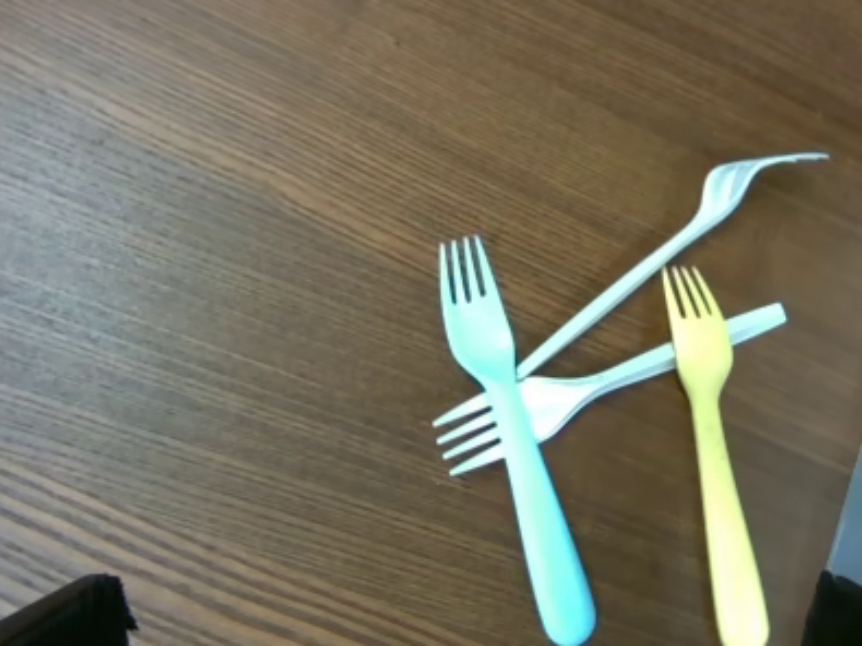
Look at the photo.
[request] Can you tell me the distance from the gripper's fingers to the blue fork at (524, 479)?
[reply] ~6.7 inches
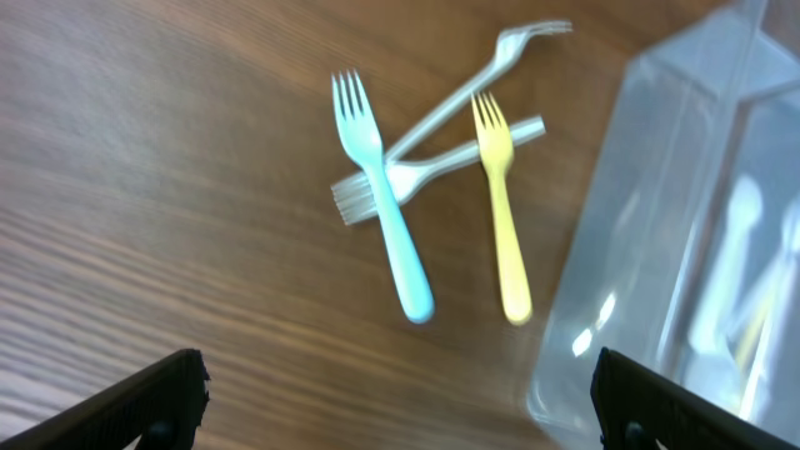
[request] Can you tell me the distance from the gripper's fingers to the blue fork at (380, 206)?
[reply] ~6.5 inches
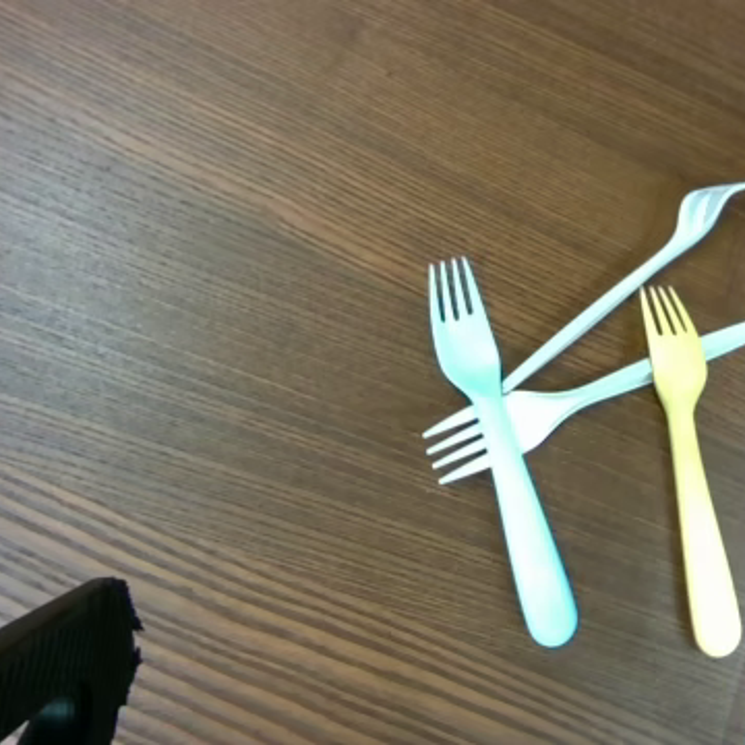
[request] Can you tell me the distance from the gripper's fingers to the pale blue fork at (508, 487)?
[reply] ~6.7 inches
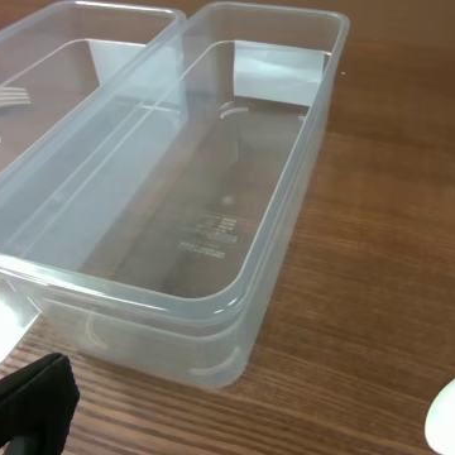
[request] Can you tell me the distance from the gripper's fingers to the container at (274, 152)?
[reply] ~12.0 inches
